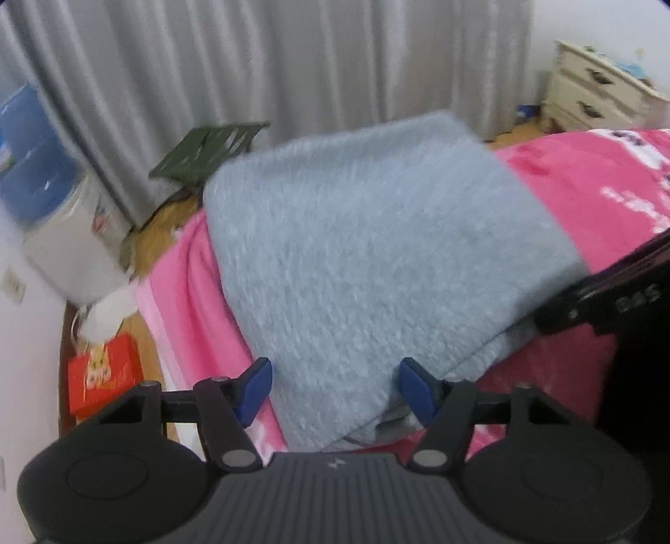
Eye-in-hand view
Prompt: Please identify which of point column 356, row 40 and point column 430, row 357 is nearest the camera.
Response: Point column 430, row 357

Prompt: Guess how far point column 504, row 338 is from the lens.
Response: Around 6.9 in

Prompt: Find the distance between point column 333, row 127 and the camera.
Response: Around 46.6 in

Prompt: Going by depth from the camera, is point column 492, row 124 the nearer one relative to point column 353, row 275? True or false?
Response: False

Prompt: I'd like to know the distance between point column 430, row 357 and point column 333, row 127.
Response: Around 46.7 in

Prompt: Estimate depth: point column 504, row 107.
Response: Around 48.5 in

